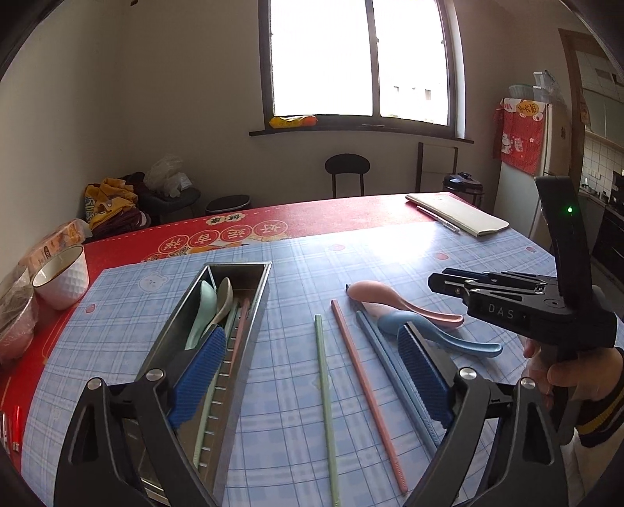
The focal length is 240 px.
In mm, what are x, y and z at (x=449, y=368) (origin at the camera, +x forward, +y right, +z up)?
(73, 52, -41)

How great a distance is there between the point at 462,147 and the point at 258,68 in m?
1.46

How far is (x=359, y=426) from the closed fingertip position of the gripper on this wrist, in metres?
0.11

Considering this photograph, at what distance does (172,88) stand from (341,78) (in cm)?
98.1

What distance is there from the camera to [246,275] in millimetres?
308

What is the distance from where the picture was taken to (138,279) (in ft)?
1.15

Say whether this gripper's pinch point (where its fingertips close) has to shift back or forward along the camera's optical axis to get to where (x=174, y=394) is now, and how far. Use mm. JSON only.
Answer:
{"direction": "back", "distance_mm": 67}

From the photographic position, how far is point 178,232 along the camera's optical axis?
515 millimetres

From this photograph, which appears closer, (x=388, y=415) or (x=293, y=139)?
(x=388, y=415)

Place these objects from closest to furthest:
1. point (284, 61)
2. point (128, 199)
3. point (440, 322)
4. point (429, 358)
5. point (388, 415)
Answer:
1. point (429, 358)
2. point (388, 415)
3. point (440, 322)
4. point (128, 199)
5. point (284, 61)

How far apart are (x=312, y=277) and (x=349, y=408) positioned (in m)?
0.20

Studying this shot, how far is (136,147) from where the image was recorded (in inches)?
37.94

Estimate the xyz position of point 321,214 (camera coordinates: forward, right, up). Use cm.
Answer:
(54.8, 2.5, 10.3)

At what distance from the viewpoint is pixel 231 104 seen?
101.1 centimetres

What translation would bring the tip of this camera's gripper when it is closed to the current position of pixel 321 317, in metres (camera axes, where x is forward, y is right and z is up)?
(0.132, 0.012, -0.030)

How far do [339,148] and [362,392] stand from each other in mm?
1295

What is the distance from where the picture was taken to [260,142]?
3.756ft

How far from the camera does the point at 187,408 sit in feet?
0.22

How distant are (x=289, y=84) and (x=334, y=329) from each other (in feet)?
4.61

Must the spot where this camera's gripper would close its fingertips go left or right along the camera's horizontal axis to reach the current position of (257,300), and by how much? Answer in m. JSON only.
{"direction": "left", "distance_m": 0.054}

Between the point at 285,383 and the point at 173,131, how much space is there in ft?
4.34

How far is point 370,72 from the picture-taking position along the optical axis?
1.15 meters

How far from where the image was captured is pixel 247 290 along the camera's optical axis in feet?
1.04

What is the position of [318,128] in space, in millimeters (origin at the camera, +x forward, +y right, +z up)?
(1159, 43, 704)

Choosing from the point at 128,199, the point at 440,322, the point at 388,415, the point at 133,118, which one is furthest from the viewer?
the point at 133,118

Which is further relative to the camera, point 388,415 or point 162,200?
point 162,200

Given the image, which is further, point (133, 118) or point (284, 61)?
point (284, 61)
